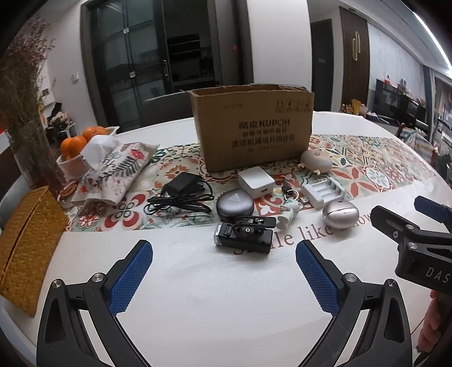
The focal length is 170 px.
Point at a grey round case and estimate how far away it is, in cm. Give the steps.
Location: (235, 201)
Endpoints: (216, 208), (253, 199)
Size in the image = sqrt((253 - 216)^2 + (208 - 199)^2) = 38 px
Actual size ≈ 5.2 cm
Depth = focal length * actual size / size in the image = 170 * 5.2 / 38 = 23.3 cm
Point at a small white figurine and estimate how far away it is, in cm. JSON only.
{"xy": [288, 212], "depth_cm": 21.4}
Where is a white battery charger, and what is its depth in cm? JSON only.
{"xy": [322, 192], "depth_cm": 26.3}
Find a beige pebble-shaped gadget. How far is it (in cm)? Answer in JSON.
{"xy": [316, 160], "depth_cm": 30.0}
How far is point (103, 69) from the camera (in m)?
1.05
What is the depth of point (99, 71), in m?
1.05
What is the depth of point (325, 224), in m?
0.22
